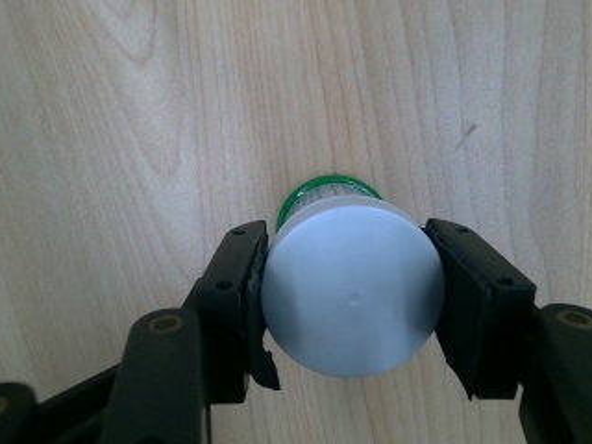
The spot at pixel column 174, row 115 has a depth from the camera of 0.132 metres.
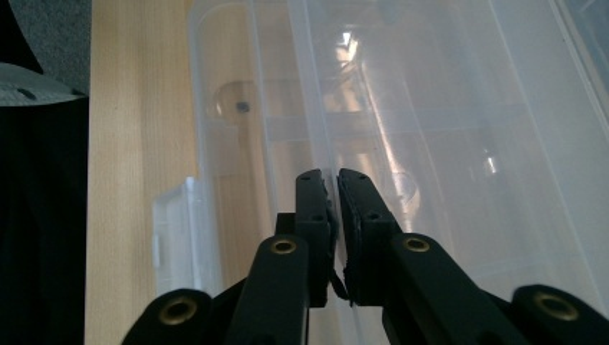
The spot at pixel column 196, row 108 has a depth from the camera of 0.176 metres.
